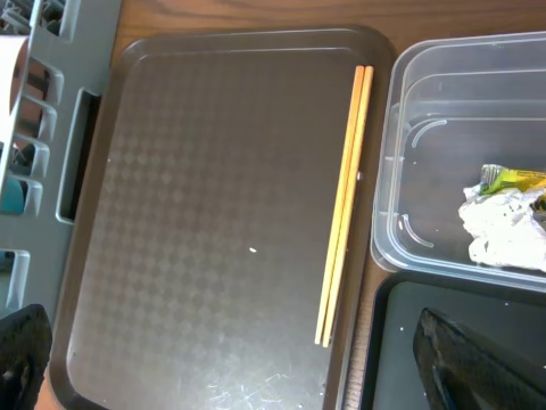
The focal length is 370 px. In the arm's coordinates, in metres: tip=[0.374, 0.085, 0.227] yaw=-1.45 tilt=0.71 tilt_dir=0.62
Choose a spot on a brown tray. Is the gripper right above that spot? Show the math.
Brown tray: pixel (189, 303)
Spot straight below the gripper: (334, 293)
Error right in the image ≈ -0.135 m
Error up in the image ≈ -0.014 m
Image right, in the arm's axes = (cos(yaw), sin(yaw)) = (cos(-1.45), sin(-1.45)) = (0.121, -0.993)
Image up, in the arm's axes = (-sin(yaw), cos(yaw)) = (0.993, 0.121)
Move = error right × image right + error up × image up = -0.135 × (0.121, -0.993) + (-0.014) × (0.993, 0.121) = (-0.030, 0.132) m
New position = tip + move = (0.374, 0.085) + (-0.030, 0.132) = (0.344, 0.217) m
Distance to move = √((-0.030)² + 0.132²) = 0.135 m
Lined up (within 0.02 m)? 0.135 ≥ 0.02, so no
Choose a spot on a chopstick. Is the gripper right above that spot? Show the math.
Chopstick: pixel (361, 68)
Spot straight below the gripper: (334, 293)
Error right in the image ≈ 0.031 m
Error up in the image ≈ 0.190 m
Image right, in the arm's axes = (cos(yaw), sin(yaw)) = (cos(-1.45), sin(-1.45)) = (0.121, -0.993)
Image up, in the arm's axes = (-sin(yaw), cos(yaw)) = (0.993, 0.121)
Move = error right × image right + error up × image up = 0.031 × (0.121, -0.993) + 0.190 × (0.993, 0.121) = (0.192, -0.008) m
New position = tip + move = (0.374, 0.085) + (0.192, -0.008) = (0.566, 0.077) m
Distance to move = √(0.192² + (-0.008)²) = 0.192 m
Lined up (within 0.02 m)? 0.192 ≥ 0.02, so no
